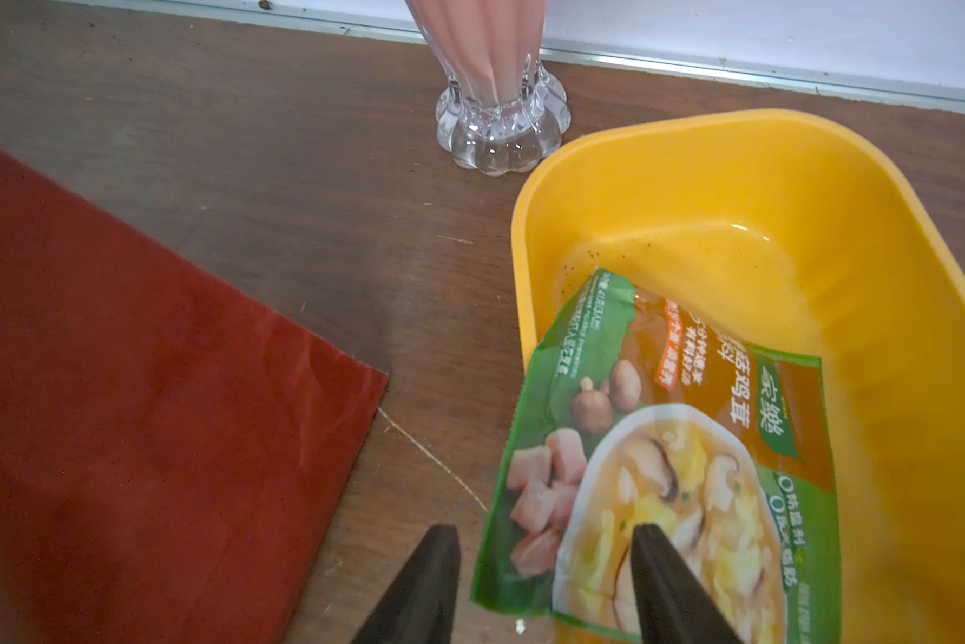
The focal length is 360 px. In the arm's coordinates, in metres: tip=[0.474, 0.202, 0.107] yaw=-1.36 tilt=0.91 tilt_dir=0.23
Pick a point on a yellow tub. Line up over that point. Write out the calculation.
Yellow tub: pixel (753, 213)
Where the gripper would land: (537, 523)
Gap right in the picture: about 0.125 m
Gap up in the picture: about 0.151 m
Picture right, in the arm's axes = (cos(yaw), sin(yaw)) = (cos(-1.36), sin(-1.36)) = (0.209, -0.978)
Picture up, in the arm's axes = (-sin(yaw), cos(yaw)) = (0.978, 0.209)
Move = gap right * picture right + gap up * picture up = 0.125 * (0.209, -0.978) + 0.151 * (0.978, 0.209) = (0.174, -0.091) m
New position = tip + move = (0.474, 0.202) + (0.174, -0.091) = (0.648, 0.111) m
Distance to move = sqrt(0.174^2 + (-0.091)^2) = 0.196 m
Lined up before moving (within 0.02 m)? 0.196 >= 0.02, so no
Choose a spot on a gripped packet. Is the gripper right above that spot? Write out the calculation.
Gripped packet: pixel (728, 423)
Where the gripper would land: (537, 523)
Gap right in the picture: about 0.073 m
Gap up in the picture: about 0.034 m
Picture right, in the arm's axes = (cos(yaw), sin(yaw)) = (cos(-1.36), sin(-1.36)) = (0.209, -0.978)
Picture up, in the arm's axes = (-sin(yaw), cos(yaw)) = (0.978, 0.209)
Move = gap right * picture right + gap up * picture up = 0.073 * (0.209, -0.978) + 0.034 * (0.978, 0.209) = (0.049, -0.064) m
New position = tip + move = (0.474, 0.202) + (0.049, -0.064) = (0.523, 0.138) m
Distance to move = sqrt(0.049^2 + (-0.064)^2) = 0.081 m
Lined up (within 0.02 m)? 0.081 >= 0.02, so no
